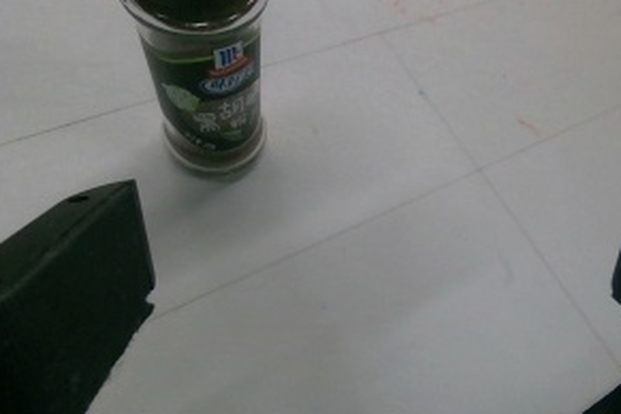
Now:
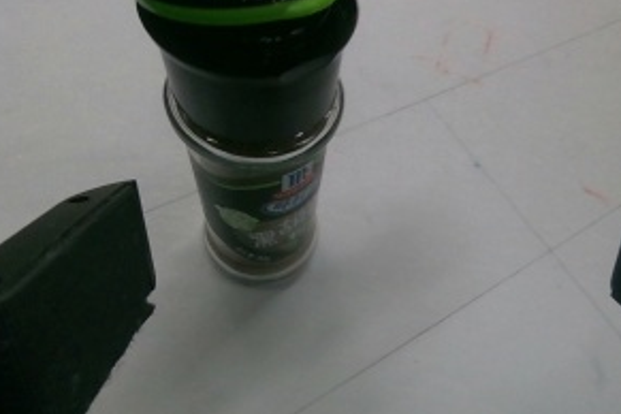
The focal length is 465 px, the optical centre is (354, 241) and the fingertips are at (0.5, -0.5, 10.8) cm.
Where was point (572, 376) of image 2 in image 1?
[485, 274]
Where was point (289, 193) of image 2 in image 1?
[222, 71]
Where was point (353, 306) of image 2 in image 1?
[292, 201]
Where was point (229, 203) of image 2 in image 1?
[172, 80]
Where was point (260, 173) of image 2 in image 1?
[194, 45]
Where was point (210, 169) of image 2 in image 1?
[153, 42]
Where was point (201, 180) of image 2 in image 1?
[150, 58]
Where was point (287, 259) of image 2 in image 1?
[232, 151]
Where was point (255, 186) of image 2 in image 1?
[191, 60]
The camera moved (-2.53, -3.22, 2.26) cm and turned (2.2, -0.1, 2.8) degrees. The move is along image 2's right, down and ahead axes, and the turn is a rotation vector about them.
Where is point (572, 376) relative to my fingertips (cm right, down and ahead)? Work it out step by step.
Match in image 1: (485, 274)
Lens distortion: small
Without the rotation = (485, 274) rotated by (-2.2, 0.1, -2.8) degrees = (488, 286)
Shift in y = 286 - 376 = -90 px
Pixels from centre = 286 - 241 = 45 px
Depth = (focal length * move down - pixels from centre * move ahead) / shift = (465 * (-3.22) - 45 * 2.26) / (-90) = (-1497.3 - 101.7) / (-90) = -1599 / (-90) = 17.8 cm
Right of the camera = (x - centre x) * depth / focal length = (572 - 354) * 17.8 / 465 = 8.3 cm
Down from the camera = (y - centre y) * depth / focal length = (376 - 241) * 17.8 / 465 = 5.2 cm
Offset = (right, down, depth) - fingertips = (8.3, 5.2, 17.8) - (0.5, -0.5, 10.8) = (7.8, 5.7, 7.0) cm
If I closed now, would that point be between the fingertips? no
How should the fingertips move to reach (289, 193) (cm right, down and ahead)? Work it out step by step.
Match in image 1: (222, 71)
Lens distortion: small
Without the rotation = (222, 71) rotated by (-2.2, 0.1, -2.8) degrees = (217, 98)
Shift in y = 98 - 193 = -95 px
Pixels from centre = 98 - 241 = -143 px
Depth = (focal length * move down - pixels from centre * move ahead) / shift = (465 * (-3.22) - (-143) * 2.26) / (-95) = (-1497.3 - (-323.18)) / (-95) = -1174.12 / (-95) = 12.4 cm
Right of the camera = (x - centre x) * depth / focal length = (289 - 354) * 12.4 / 465 = -1.7 cm
Down from the camera = (y - centre y) * depth / focal length = (193 - 241) * 12.4 / 465 = -1.3 cm
Offset = (right, down, depth) - fingertips = (-1.7, -1.3, 12.4) - (0.5, -0.5, 10.8) = (-2.2, -0.8, 1.6) cm
If I closed now, would that point be between the fingertips? no
